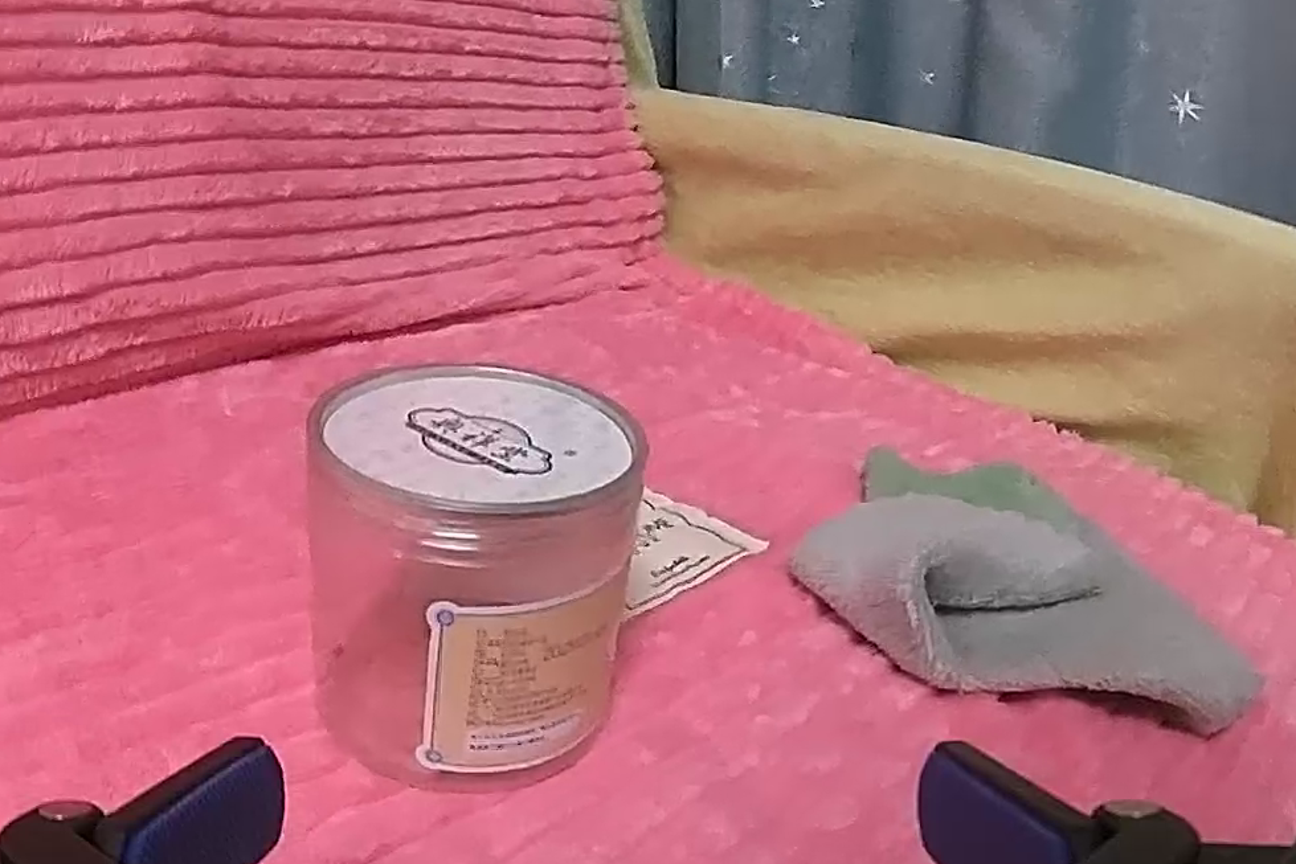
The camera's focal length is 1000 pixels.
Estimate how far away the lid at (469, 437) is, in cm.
24.6
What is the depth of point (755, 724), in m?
0.280
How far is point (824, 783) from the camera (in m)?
0.259
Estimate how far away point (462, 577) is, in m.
0.210
